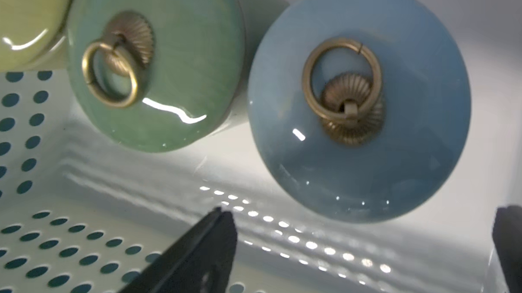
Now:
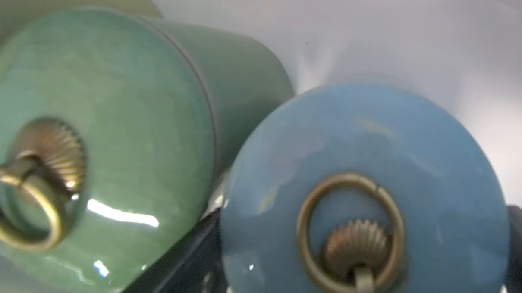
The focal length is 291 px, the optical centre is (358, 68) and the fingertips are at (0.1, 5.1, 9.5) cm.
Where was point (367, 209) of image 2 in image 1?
[355, 65]
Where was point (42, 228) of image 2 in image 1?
[121, 93]
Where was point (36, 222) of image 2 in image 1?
[118, 88]
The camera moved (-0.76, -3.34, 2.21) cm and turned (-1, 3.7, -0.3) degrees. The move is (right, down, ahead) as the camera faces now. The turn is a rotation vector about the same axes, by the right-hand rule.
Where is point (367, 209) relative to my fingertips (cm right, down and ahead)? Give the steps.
Same point in image 1: (355, 65)
Lens distortion: small
Without the rotation = (355, 65) rotated by (1, -3.7, 0.3) degrees = (336, 60)
Shift in y = 60 − 209 = -149 px
Pixels from centre = 60 − 68 = -8 px
Depth = (focal length × move down − pixels from centre × move ahead) / shift = (291 × (-3.34) − (-8) × 2.21) / (-149) = (-971.94 − (-17.68)) / (-149) = -954.26 / (-149) = 6.4 cm
Right of the camera ≈ 0.2 cm
Down from the camera ≈ 2.9 cm
From the fingertips = (right, down, depth) − fingertips = (0.2, 2.9, 6.4) − (0.1, 5.1, 9.5) = (0.1, -2.2, -3.1) cm
Between the fingers? no
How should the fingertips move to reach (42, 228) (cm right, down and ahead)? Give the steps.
Same point in image 1: (121, 93)
Lens distortion: small
Without the rotation = (121, 93) rotated by (1, -3.7, 0.3) degrees = (88, 88)
Shift in y = 88 − 228 = -140 px
Pixels from centre = 88 − 68 = 20 px
Depth = (focal length × move down − pixels from centre × move ahead) / shift = (291 × (-3.34) − 20 × 2.21) / (-140) = (-971.94 − 44.2) / (-140) = -1016.14 / (-140) = 7.3 cm
Right of the camera ≈ -8.0 cm
Down from the camera ≈ 3.8 cm
From the fingertips = (right, down, depth) − fingertips = (-8.0, 3.8, 7.3) − (0.1, 5.1, 9.5) = (-8.1, -1.3, -2.2) cm
Between the fingers? no
